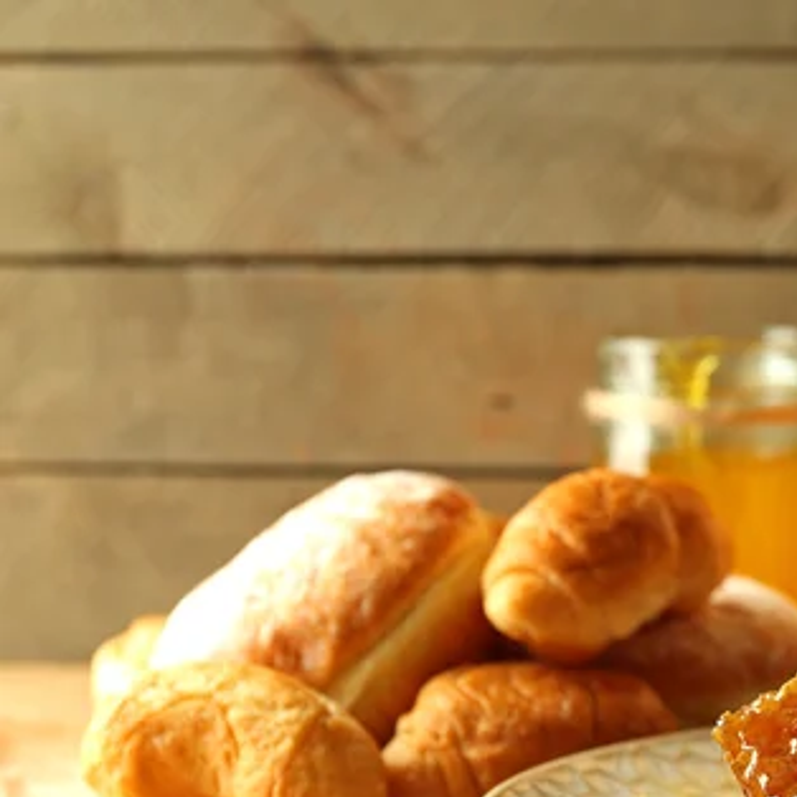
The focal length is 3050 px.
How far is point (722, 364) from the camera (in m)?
0.87
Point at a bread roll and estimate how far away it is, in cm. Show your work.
Location: (351, 595)
Edge pixels: (153, 653), (488, 554)
Apparent size = √((488 - 153)² + (653 - 554)²) = 349 px
Physical size ≈ 8.3 cm
Distance from the camera = focal length × physical size / apparent size = 3050 × 8.3 / 349 = 72.5 cm
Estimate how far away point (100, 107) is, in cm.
96.9
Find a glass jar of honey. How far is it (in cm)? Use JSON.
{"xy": [734, 442], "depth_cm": 85.2}
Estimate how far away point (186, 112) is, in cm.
96.8
